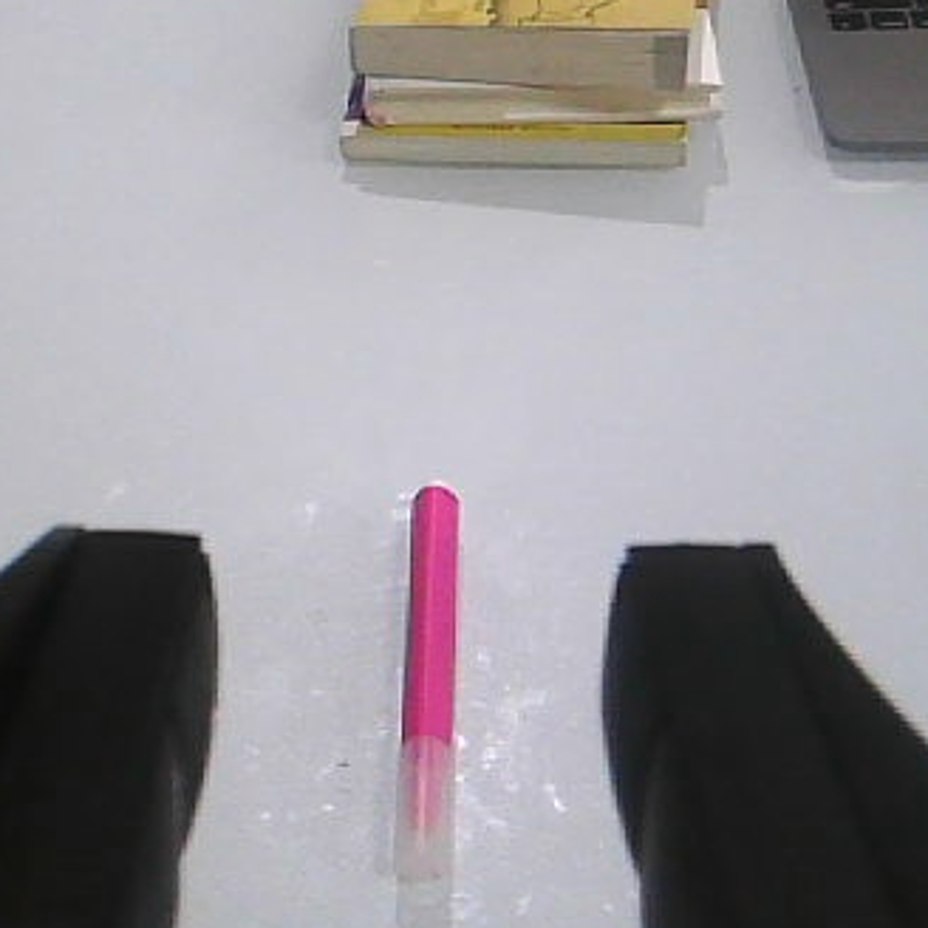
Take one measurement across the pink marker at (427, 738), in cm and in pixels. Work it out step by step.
Actual size ~ 12.6 cm
Edge pixels: (422, 881), (436, 486)
Apparent size = sqrt((436 - 422)**2 + (881 - 486)**2) = 395 px
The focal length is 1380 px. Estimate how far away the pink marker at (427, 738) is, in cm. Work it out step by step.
Distance = focal length * actual size / apparent size = 1380 * 12.6 / 395 = 44.0 cm
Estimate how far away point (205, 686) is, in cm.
10.9
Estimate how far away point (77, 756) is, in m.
0.09
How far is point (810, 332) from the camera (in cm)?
53.4
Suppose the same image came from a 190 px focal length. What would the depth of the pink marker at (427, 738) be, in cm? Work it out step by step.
Distance = focal length * actual size / apparent size = 190 * 12.6 / 395 = 6.1 cm
